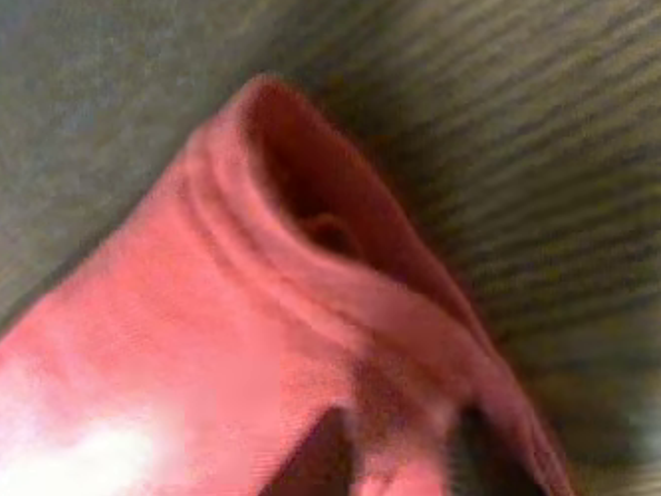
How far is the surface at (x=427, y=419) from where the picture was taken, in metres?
0.095 m or so.
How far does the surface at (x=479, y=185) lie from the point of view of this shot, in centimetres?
It's 8.3 cm away.
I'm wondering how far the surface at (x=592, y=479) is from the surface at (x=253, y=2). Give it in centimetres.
It comes to 8.4 cm.
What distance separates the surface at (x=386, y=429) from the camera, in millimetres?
98 mm from the camera.
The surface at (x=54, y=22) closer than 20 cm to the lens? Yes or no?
yes
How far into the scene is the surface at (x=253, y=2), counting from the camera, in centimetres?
The depth is 9.0 cm.
